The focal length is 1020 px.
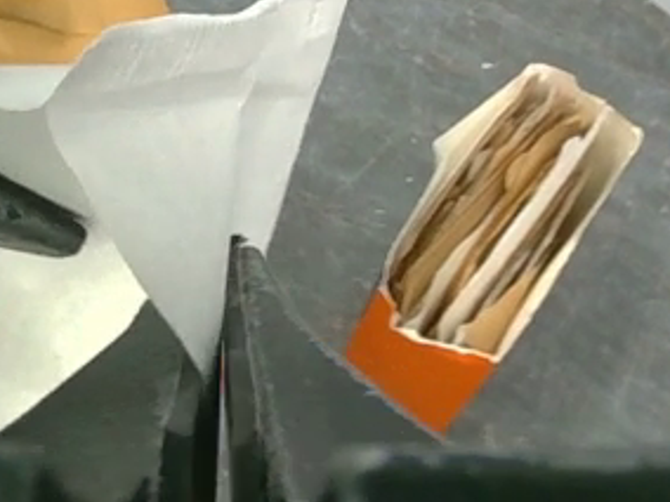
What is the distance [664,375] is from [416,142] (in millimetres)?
176

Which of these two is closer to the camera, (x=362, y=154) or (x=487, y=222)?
(x=487, y=222)

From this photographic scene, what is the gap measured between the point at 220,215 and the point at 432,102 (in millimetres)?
470

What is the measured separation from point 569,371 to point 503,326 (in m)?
0.144

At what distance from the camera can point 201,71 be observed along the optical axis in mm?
141

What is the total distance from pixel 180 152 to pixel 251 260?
0.058 ft

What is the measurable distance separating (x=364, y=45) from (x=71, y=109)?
49.1cm

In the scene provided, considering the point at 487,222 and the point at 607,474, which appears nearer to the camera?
the point at 607,474

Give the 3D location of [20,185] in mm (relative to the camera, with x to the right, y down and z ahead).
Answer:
(-46, -10, 145)

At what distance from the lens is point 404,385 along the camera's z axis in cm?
44.2

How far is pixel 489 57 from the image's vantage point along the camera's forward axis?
0.617 m

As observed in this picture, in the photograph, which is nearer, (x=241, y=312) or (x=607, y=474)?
(x=607, y=474)

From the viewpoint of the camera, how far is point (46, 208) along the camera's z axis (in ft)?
0.495

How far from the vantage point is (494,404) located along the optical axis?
1.715ft

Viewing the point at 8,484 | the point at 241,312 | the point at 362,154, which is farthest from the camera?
the point at 362,154

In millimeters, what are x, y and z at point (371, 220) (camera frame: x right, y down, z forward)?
(18, -17, 556)

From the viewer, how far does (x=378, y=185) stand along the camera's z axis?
1.855 ft

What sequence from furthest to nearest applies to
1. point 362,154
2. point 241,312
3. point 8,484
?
point 362,154 → point 241,312 → point 8,484

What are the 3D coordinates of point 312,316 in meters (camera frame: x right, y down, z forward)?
(-0.013, 0.033, 0.526)

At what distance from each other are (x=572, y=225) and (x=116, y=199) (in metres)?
0.323

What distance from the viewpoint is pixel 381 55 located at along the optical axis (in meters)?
0.605

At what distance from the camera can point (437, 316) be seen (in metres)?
0.410

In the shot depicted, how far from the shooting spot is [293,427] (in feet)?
0.273
